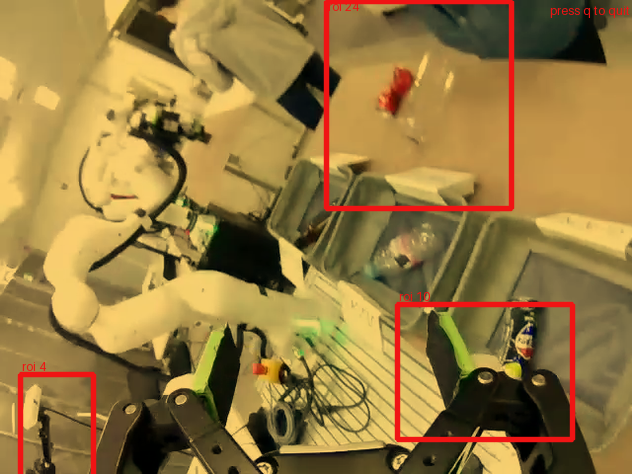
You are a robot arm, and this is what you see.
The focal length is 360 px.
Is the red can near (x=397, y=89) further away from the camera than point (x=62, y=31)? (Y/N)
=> N
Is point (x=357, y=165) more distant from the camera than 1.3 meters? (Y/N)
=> N
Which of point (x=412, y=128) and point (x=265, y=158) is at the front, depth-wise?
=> point (x=412, y=128)
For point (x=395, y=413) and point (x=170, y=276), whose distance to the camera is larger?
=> point (x=170, y=276)
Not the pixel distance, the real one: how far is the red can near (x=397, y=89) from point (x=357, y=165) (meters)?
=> 0.22
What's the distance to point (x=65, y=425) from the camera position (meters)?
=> 2.61
